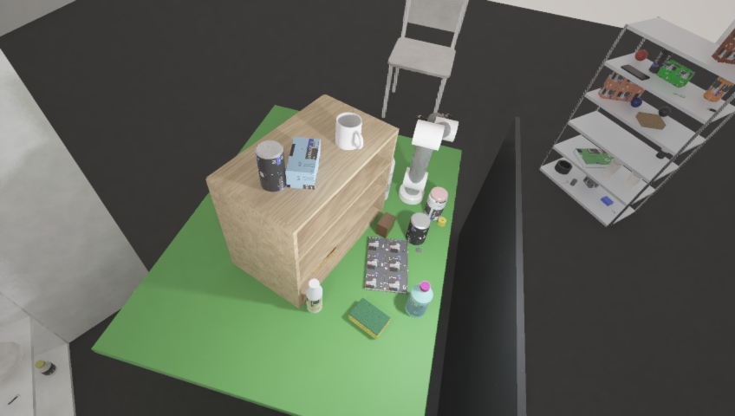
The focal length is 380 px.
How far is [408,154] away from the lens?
1730mm

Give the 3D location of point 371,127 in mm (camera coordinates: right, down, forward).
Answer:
(12, -251, 1178)

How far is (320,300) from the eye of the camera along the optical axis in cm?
114.4

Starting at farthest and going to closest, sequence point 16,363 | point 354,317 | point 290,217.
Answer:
1. point 16,363
2. point 354,317
3. point 290,217

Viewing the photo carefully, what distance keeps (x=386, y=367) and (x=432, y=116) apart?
3.137ft

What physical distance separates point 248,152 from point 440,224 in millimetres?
773

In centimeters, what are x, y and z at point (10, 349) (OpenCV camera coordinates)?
(-125.8, 50.0, 132.6)

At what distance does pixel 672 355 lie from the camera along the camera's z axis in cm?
188.3

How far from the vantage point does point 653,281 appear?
2.169m

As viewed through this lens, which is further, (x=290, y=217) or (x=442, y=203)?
(x=442, y=203)

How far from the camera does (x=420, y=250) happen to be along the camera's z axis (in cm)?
138.5

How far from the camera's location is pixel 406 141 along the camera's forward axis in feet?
5.871

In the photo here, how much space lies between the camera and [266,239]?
0.997 m

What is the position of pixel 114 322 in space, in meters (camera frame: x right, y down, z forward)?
(-0.746, 0.339, 1.111)

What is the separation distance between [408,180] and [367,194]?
20.2 centimetres

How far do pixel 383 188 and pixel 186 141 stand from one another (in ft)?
5.805

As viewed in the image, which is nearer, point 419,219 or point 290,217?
point 290,217

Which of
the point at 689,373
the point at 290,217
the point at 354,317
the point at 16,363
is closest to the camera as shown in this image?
the point at 290,217

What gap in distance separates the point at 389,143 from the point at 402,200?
1.177 ft

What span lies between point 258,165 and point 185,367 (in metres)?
0.618

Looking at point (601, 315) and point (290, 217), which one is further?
point (601, 315)

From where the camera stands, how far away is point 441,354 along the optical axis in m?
1.773

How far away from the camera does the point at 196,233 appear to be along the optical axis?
4.396 ft
